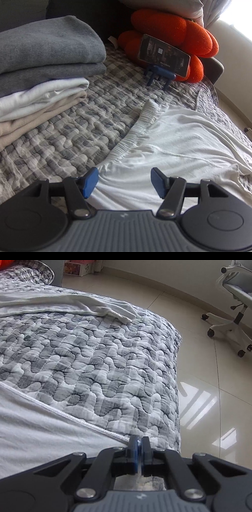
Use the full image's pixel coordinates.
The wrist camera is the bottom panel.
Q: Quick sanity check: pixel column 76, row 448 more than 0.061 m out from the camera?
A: Yes
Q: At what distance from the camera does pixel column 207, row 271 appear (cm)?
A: 154.0 cm or so.
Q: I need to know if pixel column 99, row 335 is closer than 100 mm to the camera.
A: No
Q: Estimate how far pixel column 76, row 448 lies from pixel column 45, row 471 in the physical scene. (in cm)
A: Roughly 8.3 cm.
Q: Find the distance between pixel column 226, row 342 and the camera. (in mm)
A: I'd say 1373 mm.
